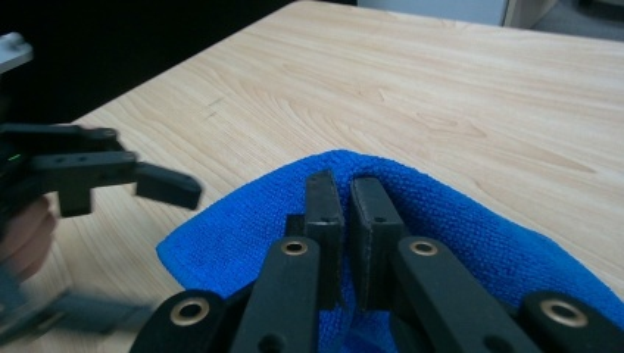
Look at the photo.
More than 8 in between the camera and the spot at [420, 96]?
Yes.

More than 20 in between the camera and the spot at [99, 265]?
No.

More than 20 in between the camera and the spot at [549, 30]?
Yes.

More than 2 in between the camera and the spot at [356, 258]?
Yes.

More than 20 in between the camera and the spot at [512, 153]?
No.

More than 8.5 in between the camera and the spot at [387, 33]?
Yes.

